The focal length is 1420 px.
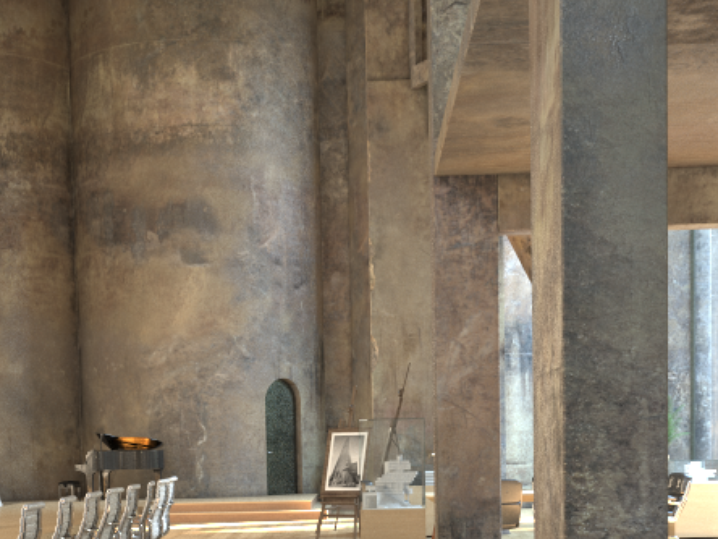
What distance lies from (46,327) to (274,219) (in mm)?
5026

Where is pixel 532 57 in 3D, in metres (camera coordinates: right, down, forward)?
(0.84, -1.01, 7.34)

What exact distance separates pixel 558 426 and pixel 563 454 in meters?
0.18

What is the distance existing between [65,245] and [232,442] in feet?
18.0

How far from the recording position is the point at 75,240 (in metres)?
29.4

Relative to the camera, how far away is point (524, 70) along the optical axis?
33.7 feet

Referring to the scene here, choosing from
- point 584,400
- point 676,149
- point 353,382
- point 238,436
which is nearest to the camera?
point 584,400

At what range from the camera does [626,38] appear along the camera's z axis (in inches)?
250

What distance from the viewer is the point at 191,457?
2710cm

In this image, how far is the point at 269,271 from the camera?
91.9 feet

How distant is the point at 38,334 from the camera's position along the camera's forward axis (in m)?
28.2

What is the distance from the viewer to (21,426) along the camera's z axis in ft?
91.0

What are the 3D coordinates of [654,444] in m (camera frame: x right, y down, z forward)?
(1.27, 0.75, 6.14)

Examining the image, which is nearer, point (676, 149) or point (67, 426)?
point (676, 149)

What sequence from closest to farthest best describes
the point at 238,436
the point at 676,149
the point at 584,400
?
the point at 584,400
the point at 676,149
the point at 238,436

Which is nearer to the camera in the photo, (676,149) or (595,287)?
(595,287)

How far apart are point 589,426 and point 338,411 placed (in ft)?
75.9

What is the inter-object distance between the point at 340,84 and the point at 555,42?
23.6 meters

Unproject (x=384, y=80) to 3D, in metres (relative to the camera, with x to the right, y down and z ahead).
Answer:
(0.34, -2.64, 21.40)

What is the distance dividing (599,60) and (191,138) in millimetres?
21946

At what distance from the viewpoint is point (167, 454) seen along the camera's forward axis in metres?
27.2

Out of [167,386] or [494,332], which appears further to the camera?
[167,386]

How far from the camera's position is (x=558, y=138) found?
6.37 metres
